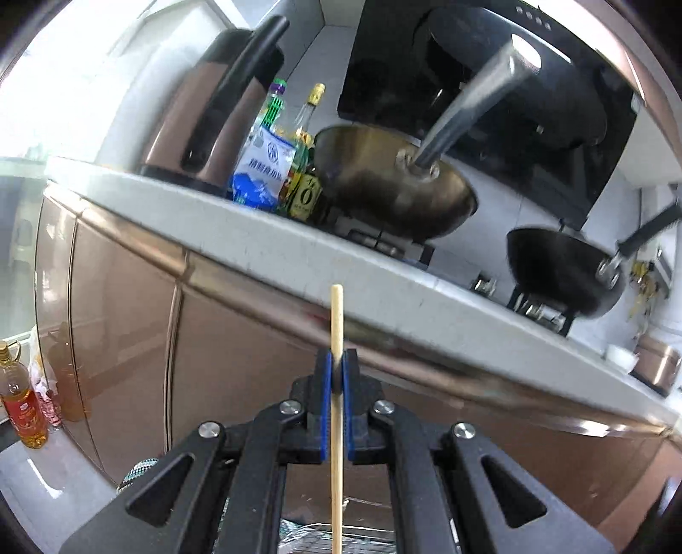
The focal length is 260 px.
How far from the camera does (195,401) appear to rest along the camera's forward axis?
229 millimetres

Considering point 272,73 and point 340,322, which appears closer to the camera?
point 340,322

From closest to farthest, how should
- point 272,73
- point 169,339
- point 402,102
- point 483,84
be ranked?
point 483,84, point 169,339, point 272,73, point 402,102

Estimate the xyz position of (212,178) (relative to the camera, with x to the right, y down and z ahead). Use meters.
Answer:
(-0.164, -0.141, 0.293)

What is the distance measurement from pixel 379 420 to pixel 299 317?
5.14 inches

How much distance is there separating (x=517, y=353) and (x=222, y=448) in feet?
0.695

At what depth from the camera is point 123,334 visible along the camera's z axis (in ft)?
0.772

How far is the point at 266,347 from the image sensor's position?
20.6 centimetres

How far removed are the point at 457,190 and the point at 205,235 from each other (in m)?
0.344

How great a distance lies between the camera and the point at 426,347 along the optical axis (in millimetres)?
183

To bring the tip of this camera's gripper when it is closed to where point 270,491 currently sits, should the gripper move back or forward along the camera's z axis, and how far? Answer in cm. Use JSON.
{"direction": "back", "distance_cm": 8.6}

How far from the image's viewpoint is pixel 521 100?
416 millimetres

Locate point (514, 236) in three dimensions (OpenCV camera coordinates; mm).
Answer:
(362, -104, 440)

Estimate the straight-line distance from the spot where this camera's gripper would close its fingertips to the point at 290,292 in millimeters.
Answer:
77

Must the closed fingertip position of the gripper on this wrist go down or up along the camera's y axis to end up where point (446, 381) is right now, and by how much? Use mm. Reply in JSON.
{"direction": "down", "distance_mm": 41}

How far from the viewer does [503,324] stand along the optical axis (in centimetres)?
17.1

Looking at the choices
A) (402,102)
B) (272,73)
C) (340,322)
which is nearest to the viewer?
(340,322)

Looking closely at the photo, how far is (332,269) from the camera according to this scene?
18.3 cm

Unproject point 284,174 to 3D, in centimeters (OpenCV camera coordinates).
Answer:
(-10.5, -22.3, 48.0)

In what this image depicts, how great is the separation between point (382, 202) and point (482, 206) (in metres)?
0.494

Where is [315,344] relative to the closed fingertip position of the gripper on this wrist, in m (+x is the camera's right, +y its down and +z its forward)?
(-0.017, 0.009, 0.069)

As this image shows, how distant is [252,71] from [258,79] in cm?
7.0

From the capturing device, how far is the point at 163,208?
0.647ft

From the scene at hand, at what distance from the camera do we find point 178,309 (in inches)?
8.47

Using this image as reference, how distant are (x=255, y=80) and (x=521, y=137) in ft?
2.321

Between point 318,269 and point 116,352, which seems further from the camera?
point 116,352

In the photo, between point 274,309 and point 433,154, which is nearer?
point 274,309
